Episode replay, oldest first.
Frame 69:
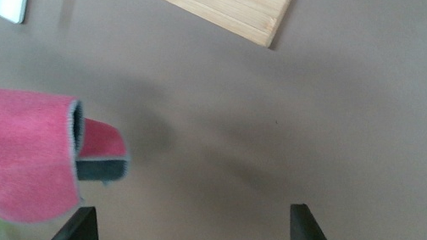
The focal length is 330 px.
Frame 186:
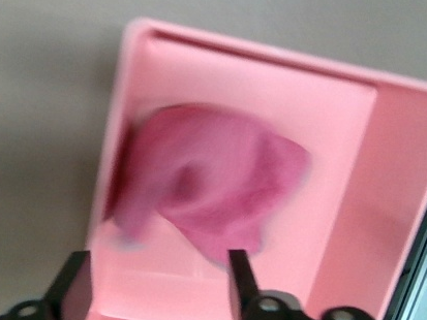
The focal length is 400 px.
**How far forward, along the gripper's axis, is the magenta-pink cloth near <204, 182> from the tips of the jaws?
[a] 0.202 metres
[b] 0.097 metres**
a

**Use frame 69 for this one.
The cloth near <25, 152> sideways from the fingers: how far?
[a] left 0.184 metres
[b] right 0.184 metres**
a

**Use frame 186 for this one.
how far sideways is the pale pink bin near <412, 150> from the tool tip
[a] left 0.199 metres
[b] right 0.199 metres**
b

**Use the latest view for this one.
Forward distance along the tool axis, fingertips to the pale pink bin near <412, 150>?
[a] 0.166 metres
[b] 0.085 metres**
a

